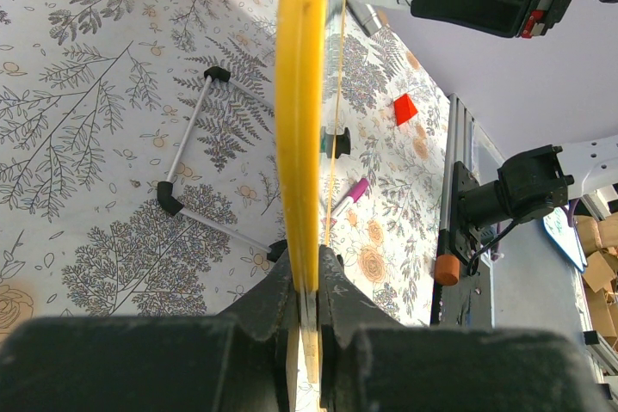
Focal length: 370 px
How far is the marker at (357,190) displaced sideways from the gripper fingers in centimeters? Just the number. Use signs: + is right. +5.3
After a 9 centimeters push forward along its pointing axis, is the end effector still shy of the marker at (357,190)? (Y/N) Y.
